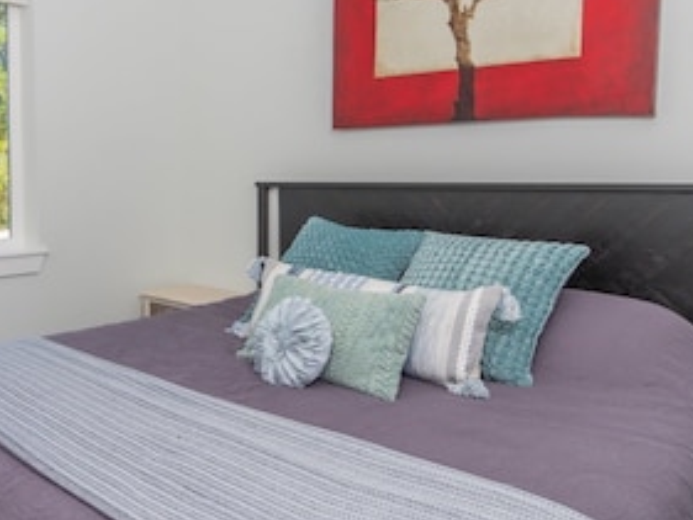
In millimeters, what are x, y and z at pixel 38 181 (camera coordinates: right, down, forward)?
(-1319, -335, 2802)

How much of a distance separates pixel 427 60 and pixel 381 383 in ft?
4.41

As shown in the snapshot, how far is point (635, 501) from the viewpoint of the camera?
1.36m

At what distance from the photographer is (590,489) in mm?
1357

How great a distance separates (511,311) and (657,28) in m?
1.00

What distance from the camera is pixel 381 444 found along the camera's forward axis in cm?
147

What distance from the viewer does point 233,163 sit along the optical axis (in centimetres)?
326

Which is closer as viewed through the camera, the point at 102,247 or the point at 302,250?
the point at 302,250

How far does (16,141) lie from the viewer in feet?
9.20

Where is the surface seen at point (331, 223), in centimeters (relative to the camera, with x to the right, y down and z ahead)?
(-8, -15, 277)

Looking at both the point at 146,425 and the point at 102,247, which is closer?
the point at 146,425

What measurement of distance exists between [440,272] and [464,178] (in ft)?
2.06

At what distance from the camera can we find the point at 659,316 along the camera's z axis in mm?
2140

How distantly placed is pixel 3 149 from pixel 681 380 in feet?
8.21

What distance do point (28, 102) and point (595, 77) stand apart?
6.99 feet

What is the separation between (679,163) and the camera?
92.8 inches

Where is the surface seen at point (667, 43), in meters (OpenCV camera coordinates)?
(0.90, -0.65, 2.32)

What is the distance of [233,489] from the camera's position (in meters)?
1.19

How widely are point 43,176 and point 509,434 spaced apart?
7.02ft

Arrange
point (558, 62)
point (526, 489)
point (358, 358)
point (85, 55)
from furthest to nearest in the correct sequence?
point (85, 55), point (558, 62), point (358, 358), point (526, 489)

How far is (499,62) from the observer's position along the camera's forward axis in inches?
99.4

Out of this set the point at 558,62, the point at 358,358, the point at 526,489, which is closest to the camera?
the point at 526,489

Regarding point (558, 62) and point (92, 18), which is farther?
point (92, 18)
